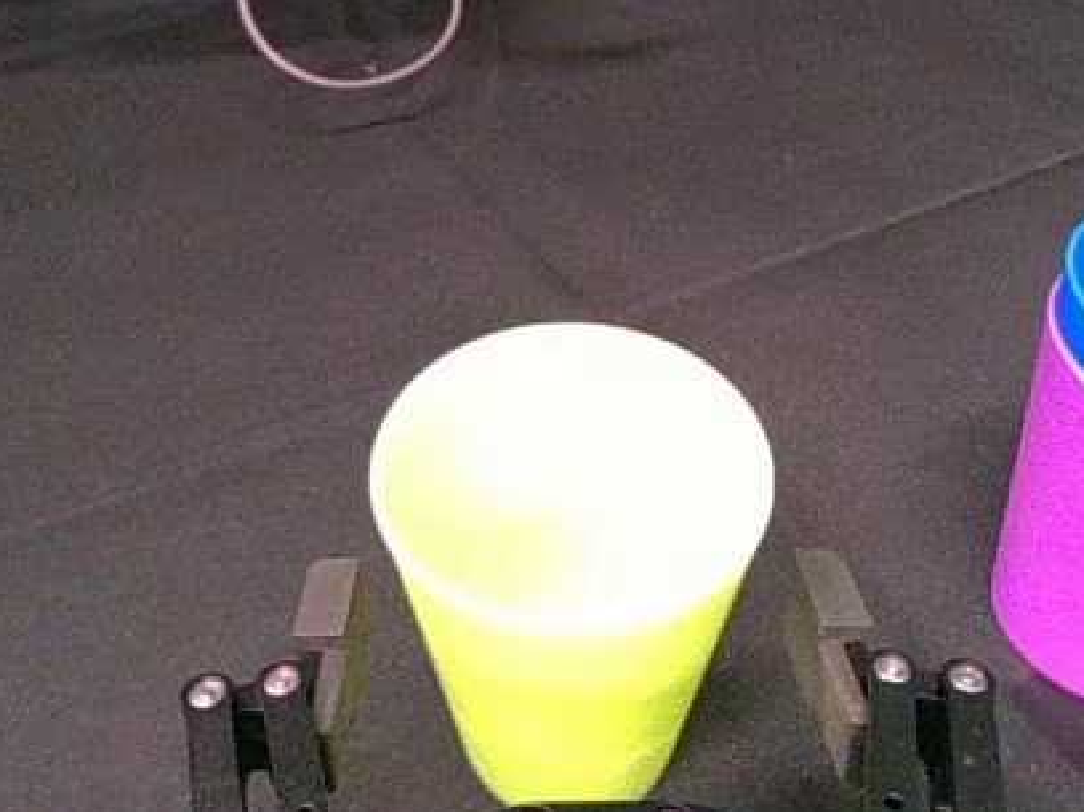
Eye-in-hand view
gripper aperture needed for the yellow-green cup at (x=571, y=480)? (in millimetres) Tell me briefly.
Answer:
The real width of the yellow-green cup at (x=571, y=480) is roughly 57 mm.
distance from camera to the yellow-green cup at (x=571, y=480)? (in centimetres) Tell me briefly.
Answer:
Measured from the camera, the yellow-green cup at (x=571, y=480) is 19.9 cm away.
